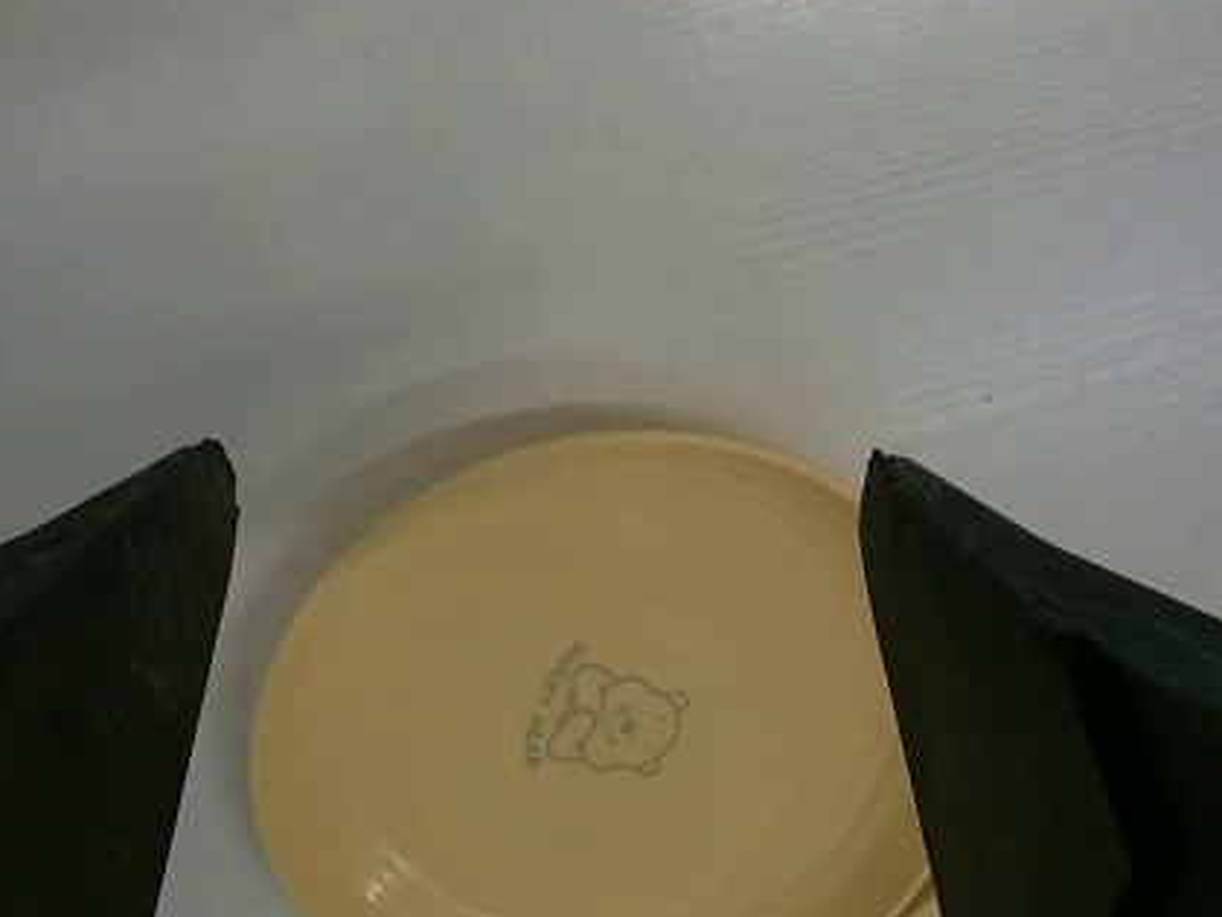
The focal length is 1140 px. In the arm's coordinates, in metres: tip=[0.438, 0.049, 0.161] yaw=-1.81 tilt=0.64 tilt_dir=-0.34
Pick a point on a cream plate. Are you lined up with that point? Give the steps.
Cream plate: at (580, 772)
Going straight down, the gripper lands at: (535, 279)
Offset right in the picture ≈ 0.010 m
Offset up in the picture ≈ -0.147 m
Picture right, in the arm's axes = (cos(yaw), sin(yaw)) = (cos(-1.81), sin(-1.81)) = (-0.237, -0.972)
Picture up, in the arm's axes = (-sin(yaw), cos(yaw)) = (0.972, -0.237)
Move = offset right · picture right + offset up · picture up = 0.010 · (-0.237, -0.972) + (-0.147) · (0.972, -0.237) = (-0.145, 0.025) m
Goal = tip + move = (0.438, 0.049) + (-0.145, 0.025) = (0.293, 0.074) m
Distance to move = √((-0.145)² + 0.025²) = 0.147 m
Lined up (within 0.02 m)? 0.147 ≥ 0.02, so no
